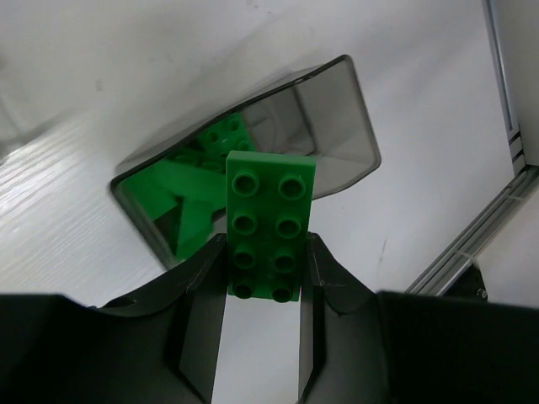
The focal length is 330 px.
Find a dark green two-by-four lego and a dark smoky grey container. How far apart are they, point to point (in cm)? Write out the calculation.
Dark green two-by-four lego: at (269, 224), depth ~ 12.4 cm
Dark smoky grey container: at (340, 114), depth ~ 24.5 cm
Offset across the image ~ 9.1 cm
Depth offset = 24.5 - 12.4 = 12.1 cm
Distance = sqrt(offset across the image**2 + depth offset**2) = sqrt(9.1**2 + 12.1**2) = 15.1 cm
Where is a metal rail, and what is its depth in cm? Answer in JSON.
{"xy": [484, 228], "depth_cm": 42.7}
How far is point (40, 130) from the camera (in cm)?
19.3
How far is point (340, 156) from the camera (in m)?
0.267
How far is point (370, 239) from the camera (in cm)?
33.8
